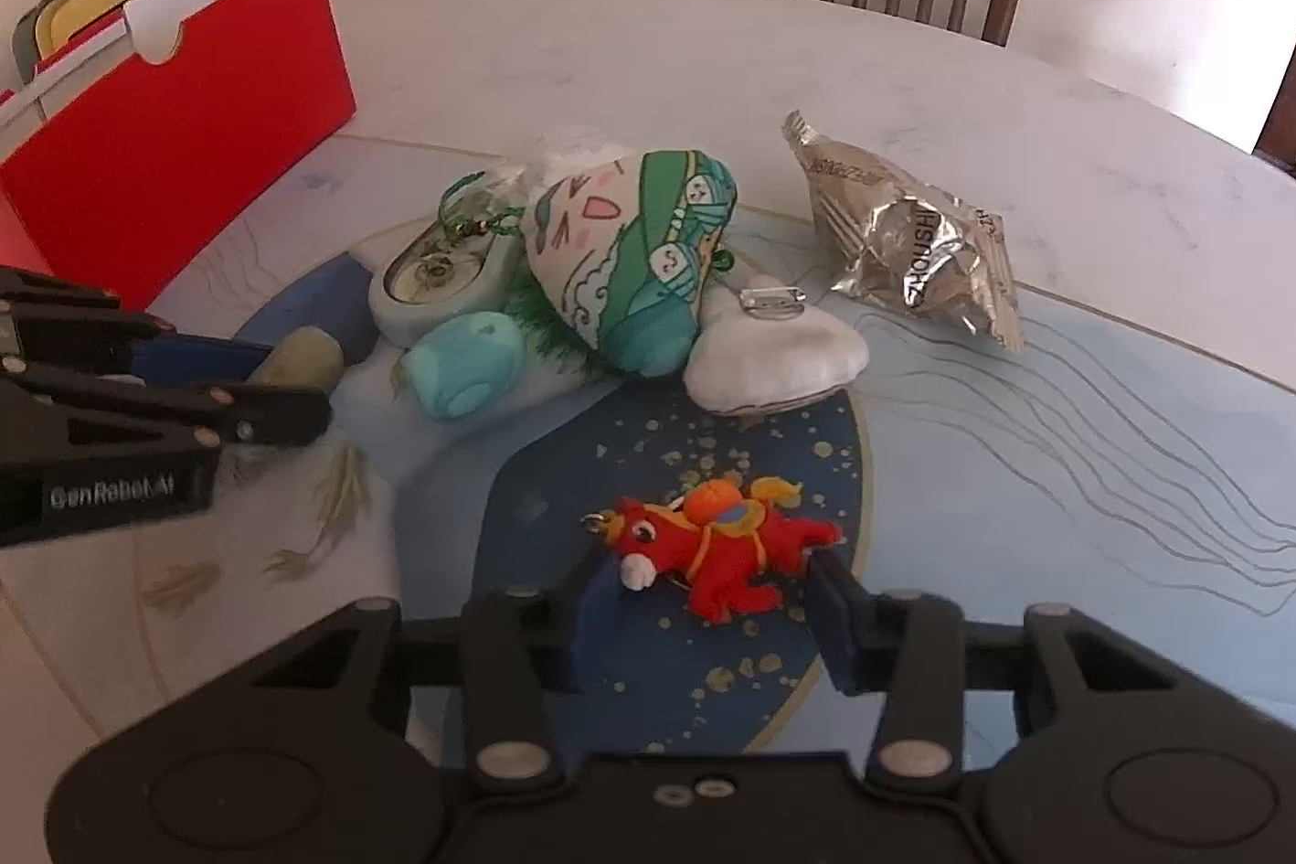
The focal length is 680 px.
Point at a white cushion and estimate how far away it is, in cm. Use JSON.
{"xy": [778, 354], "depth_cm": 18.4}
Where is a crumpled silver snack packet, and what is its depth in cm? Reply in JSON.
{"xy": [915, 240], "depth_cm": 20.4}
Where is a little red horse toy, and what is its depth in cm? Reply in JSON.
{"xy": [723, 555], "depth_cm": 14.3}
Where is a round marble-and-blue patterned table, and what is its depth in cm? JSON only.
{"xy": [1143, 422], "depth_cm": 20.5}
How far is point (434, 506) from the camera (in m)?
0.180
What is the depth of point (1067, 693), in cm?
6.4
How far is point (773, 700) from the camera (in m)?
0.150
